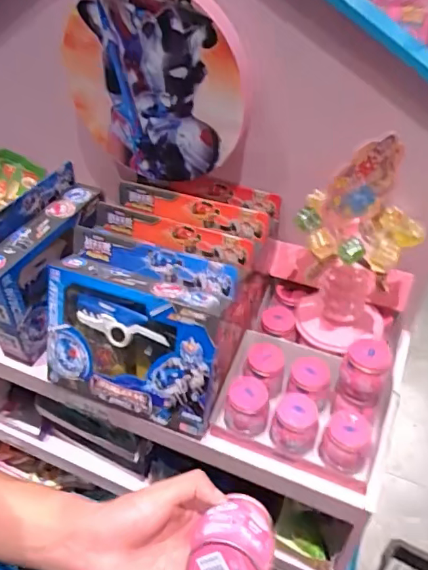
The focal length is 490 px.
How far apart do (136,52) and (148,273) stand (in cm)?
31.4

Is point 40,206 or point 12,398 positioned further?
point 12,398

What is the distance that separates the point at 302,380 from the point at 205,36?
49.8cm

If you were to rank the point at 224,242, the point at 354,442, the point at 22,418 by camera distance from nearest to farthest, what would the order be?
1. the point at 354,442
2. the point at 224,242
3. the point at 22,418

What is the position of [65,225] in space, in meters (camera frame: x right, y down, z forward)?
(-0.246, -0.099, 0.813)

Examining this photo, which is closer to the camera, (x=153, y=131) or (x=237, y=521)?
(x=237, y=521)

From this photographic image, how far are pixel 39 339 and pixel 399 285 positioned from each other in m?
0.601

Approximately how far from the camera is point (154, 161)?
813 mm

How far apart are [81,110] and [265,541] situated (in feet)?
2.286

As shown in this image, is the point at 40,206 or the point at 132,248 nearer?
the point at 132,248

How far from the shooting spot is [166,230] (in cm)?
76.5

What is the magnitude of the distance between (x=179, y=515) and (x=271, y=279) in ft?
1.709

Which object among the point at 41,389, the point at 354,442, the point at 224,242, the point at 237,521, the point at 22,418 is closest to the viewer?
the point at 237,521

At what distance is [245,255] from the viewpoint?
2.390 ft

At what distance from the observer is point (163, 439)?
0.756 meters

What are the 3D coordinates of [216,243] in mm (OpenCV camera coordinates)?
(4, -63, 738)

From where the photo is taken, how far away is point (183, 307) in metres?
0.655

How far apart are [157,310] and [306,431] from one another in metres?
0.257

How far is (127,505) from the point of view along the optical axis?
40.7 centimetres

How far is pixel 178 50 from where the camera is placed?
65.8 centimetres

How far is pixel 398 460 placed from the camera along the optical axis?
5.654 ft

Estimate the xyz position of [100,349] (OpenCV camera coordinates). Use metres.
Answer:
(-0.175, 0.100, 0.760)

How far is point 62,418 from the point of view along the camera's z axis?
93.4 centimetres
